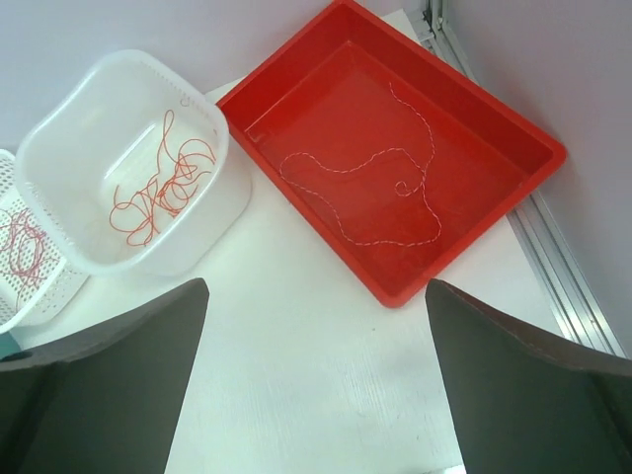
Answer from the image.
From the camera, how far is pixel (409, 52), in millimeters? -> The photo places pixel (409, 52) at a depth of 577 mm.
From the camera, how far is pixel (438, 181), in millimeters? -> The photo places pixel (438, 181) at a depth of 568 mm.
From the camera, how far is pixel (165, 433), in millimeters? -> The photo places pixel (165, 433) at a depth of 110 mm.
